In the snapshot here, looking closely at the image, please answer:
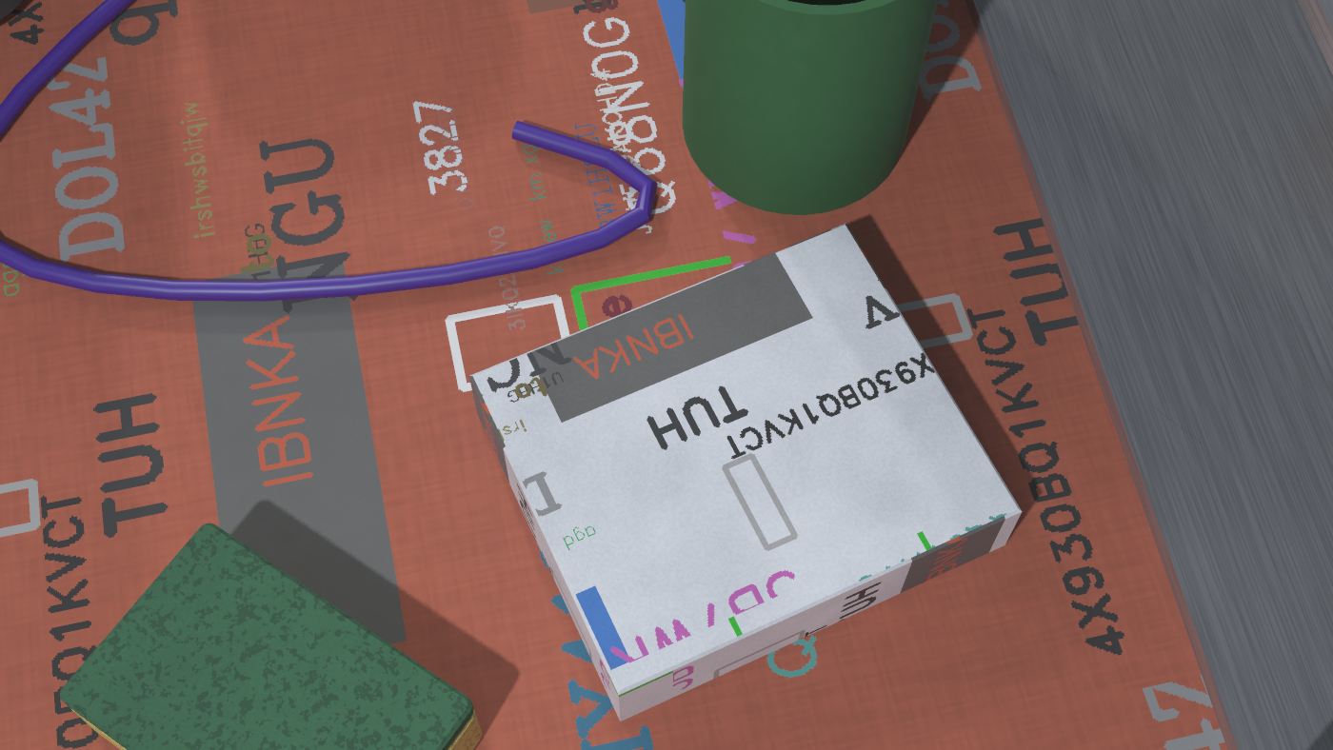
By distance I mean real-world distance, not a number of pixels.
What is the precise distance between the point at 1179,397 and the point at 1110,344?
2.4 centimetres

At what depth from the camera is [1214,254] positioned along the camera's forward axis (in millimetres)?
493

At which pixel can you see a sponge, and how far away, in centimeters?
(257, 668), 41.1 centimeters

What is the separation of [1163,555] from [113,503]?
0.286 metres

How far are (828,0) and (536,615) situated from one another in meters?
0.210

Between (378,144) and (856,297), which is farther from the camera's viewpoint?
(378,144)

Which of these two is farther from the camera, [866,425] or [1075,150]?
[1075,150]

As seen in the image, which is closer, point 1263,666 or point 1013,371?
point 1263,666

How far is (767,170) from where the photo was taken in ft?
1.600

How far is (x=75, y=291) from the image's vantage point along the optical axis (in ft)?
1.614

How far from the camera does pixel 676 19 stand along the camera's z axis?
53.9 cm

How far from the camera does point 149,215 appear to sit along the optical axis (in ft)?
1.654

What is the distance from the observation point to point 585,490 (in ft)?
1.433

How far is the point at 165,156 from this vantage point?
514 mm

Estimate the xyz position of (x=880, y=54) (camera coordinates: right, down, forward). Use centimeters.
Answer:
(5.6, -8.4, 44.4)

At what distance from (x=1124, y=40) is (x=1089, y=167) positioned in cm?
5.0

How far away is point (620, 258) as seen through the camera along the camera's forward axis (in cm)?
49.9

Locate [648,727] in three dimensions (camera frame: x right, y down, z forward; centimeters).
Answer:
(-0.5, 9.1, 43.4)
